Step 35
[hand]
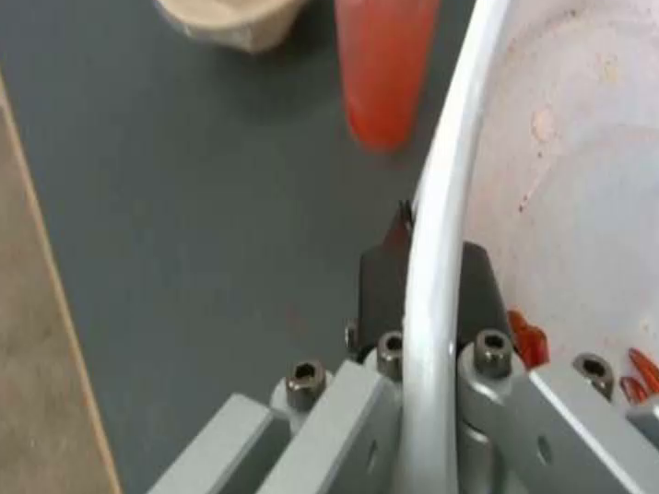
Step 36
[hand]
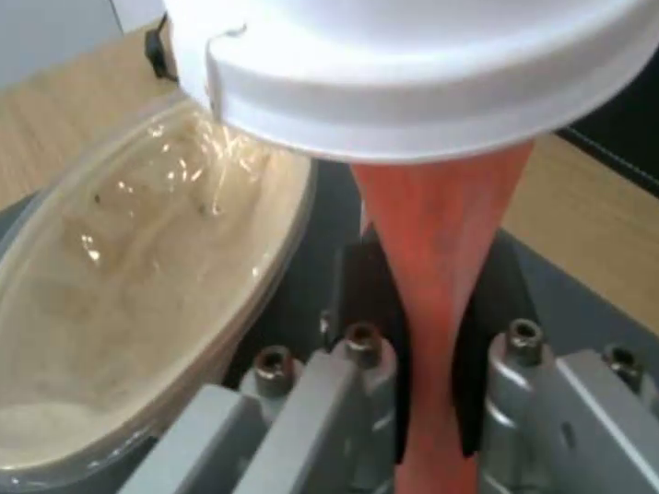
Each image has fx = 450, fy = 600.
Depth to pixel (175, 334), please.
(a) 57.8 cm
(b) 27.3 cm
(b) 27.3 cm
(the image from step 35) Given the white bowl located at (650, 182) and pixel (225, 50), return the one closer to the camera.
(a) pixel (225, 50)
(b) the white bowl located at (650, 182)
(b) the white bowl located at (650, 182)
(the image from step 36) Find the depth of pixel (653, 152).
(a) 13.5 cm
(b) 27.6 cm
(b) 27.6 cm
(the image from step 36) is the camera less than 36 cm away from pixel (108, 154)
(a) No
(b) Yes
(b) Yes
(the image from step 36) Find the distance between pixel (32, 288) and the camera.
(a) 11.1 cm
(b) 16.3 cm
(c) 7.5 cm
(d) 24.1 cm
(d) 24.1 cm
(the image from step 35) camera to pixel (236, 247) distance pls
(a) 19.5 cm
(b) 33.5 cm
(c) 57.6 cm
(b) 33.5 cm
